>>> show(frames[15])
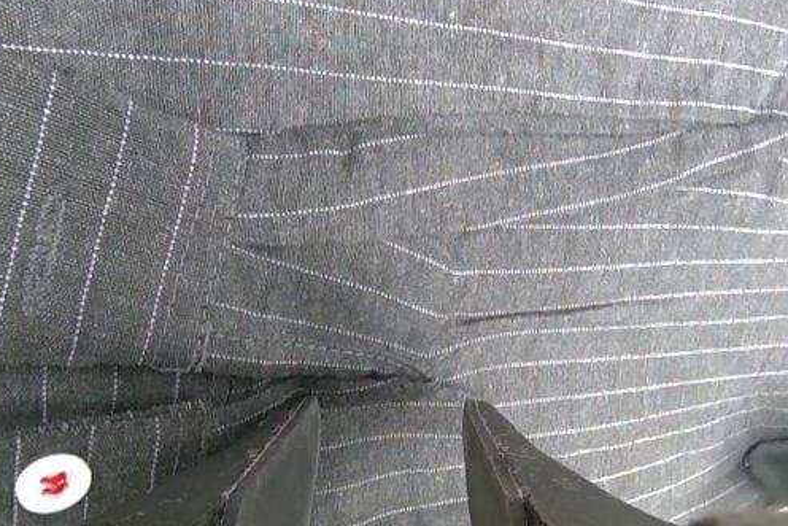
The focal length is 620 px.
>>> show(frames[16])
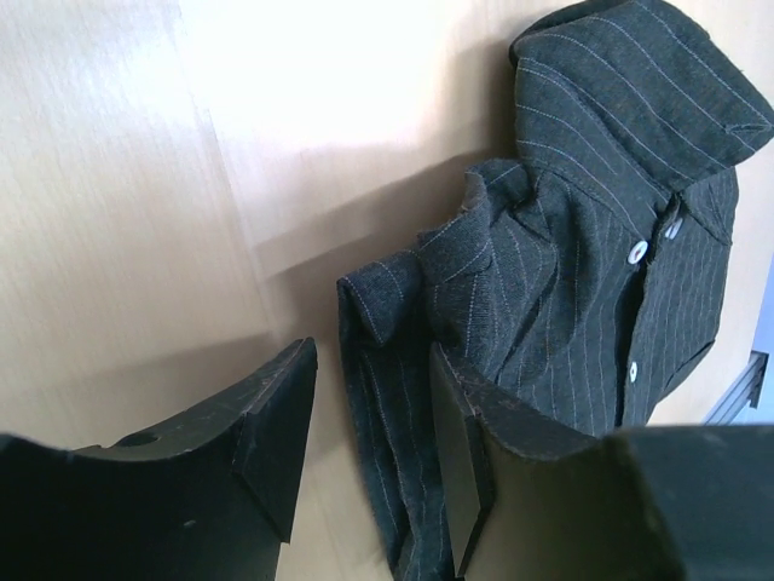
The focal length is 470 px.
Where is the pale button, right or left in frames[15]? left
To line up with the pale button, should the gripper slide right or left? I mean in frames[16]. right
